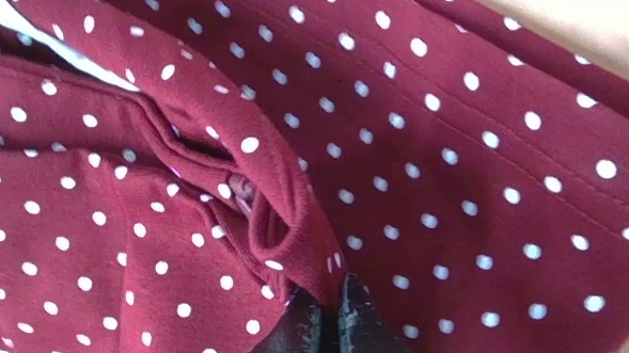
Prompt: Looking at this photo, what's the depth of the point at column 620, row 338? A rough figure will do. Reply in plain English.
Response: Looks like 0.14 meters.

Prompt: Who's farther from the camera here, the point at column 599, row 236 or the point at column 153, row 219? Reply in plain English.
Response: Farther: the point at column 153, row 219

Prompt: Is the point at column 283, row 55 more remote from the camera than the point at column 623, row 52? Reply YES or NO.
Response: YES.

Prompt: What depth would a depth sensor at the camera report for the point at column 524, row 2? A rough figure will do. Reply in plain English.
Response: Maybe 0.15 meters.

